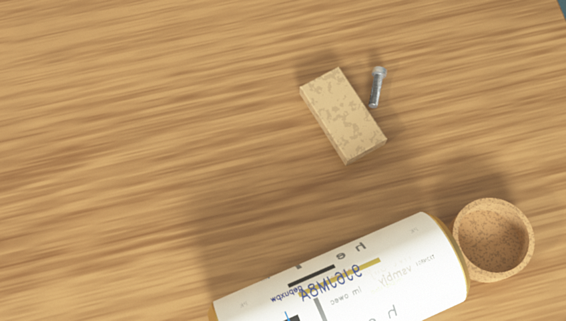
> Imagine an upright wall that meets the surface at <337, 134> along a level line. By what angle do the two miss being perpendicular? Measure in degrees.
Roughly 1 degree
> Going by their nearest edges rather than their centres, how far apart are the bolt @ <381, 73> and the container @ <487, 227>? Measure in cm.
Roughly 8.3 cm
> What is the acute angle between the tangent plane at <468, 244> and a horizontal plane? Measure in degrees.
Roughly 0 degrees
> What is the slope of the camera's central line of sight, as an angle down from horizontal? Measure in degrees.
Roughly 71 degrees
